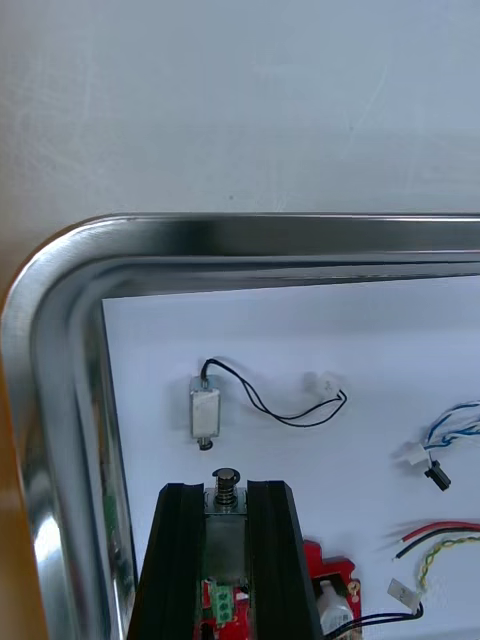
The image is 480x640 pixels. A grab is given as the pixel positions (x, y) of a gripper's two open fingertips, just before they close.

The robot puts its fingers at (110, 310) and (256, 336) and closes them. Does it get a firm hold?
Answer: No

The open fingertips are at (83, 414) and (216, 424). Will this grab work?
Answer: No

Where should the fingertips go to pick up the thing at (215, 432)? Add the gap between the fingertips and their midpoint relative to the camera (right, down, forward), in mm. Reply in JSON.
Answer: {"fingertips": [[162, 418], [245, 413]], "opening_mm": 33, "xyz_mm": [-10, 42, 155]}

